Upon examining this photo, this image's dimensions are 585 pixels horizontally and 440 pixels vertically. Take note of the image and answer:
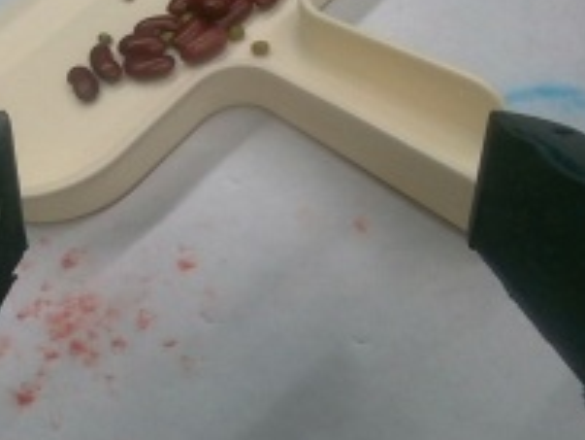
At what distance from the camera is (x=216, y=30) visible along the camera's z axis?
7.78 inches

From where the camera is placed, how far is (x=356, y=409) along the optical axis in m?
0.143

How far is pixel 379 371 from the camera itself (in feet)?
0.481

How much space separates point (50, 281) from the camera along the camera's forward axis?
0.539 ft

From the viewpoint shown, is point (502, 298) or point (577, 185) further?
point (502, 298)

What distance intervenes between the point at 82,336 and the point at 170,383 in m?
0.027

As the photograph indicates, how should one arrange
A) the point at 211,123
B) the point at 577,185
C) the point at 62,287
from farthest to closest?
the point at 211,123
the point at 62,287
the point at 577,185

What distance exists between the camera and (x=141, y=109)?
7.47 inches

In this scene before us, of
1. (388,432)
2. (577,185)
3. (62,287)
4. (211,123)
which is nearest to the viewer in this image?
(577,185)

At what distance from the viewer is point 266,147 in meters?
0.179

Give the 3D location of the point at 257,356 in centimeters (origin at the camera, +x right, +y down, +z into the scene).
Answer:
(-0.9, 3.2, 15.0)

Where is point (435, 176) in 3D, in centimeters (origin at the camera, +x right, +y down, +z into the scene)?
(3.4, -1.1, 15.8)

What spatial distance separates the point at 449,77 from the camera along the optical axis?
172 mm

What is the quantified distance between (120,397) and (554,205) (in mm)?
105

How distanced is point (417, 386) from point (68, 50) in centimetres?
15.3

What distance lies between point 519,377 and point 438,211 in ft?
0.140

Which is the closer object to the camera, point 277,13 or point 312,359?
point 312,359

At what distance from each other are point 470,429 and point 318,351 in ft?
0.116

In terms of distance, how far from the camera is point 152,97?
7.55 inches

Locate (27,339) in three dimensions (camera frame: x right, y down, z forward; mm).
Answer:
(-68, 31, 157)

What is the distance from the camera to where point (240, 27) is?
199 mm

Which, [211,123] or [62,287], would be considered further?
[211,123]

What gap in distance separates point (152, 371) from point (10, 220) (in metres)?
0.066
